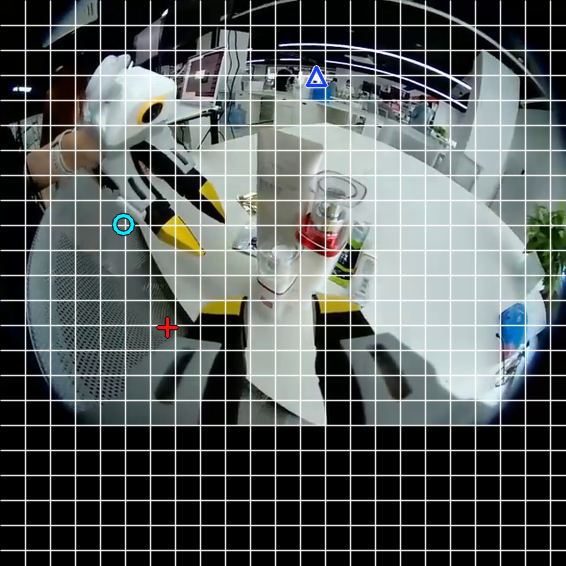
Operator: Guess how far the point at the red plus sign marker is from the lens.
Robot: From where the picture was taken, the point at the red plus sign marker is about 6.5 inches away.
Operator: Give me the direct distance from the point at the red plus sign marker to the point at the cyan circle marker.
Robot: The distance from the point at the red plus sign marker to the point at the cyan circle marker is 9.6 inches.
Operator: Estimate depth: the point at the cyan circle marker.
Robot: In camera coordinates, the point at the cyan circle marker has a depth of 10.9 inches.
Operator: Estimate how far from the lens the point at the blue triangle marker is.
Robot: In this image, the depth of the point at the blue triangle marker is roughly 177.9 inches.
